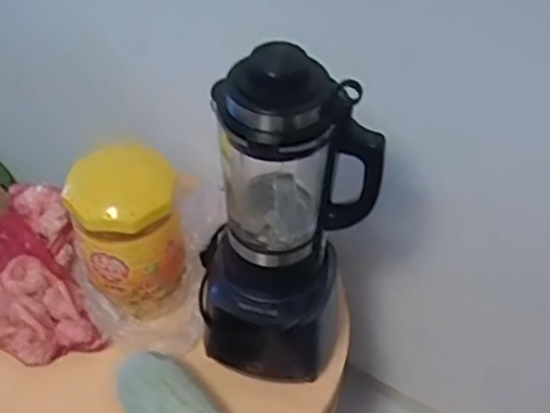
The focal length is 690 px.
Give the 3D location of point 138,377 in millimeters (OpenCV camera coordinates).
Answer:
(-174, 217, 881)

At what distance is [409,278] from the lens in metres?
1.268

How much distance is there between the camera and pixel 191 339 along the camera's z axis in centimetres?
100.9

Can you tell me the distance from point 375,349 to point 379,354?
0.017 meters

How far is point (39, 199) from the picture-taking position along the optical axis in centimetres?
109.6

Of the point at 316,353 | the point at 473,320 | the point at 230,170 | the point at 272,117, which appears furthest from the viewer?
the point at 473,320

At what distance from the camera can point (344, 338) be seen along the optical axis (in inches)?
40.40

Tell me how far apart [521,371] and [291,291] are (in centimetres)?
66.2

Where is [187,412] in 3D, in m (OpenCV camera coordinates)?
(-0.109, 0.255, 0.855)

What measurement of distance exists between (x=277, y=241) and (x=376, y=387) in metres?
0.758

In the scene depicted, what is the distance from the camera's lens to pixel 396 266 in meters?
1.256

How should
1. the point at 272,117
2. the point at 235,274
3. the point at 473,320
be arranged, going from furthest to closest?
the point at 473,320, the point at 235,274, the point at 272,117

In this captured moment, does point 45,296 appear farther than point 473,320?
No

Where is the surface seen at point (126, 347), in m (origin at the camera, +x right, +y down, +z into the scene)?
(-0.218, 0.207, 1.017)

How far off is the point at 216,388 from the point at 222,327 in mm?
135

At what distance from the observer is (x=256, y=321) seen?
88.6 cm

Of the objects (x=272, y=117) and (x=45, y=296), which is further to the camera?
(x=45, y=296)

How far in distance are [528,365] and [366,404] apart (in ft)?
1.129

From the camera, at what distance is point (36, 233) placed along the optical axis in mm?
1071

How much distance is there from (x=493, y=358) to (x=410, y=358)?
16.5 centimetres

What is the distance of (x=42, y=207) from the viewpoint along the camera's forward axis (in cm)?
109.0

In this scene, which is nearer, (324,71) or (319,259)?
(324,71)

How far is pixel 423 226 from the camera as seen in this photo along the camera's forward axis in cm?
116.8
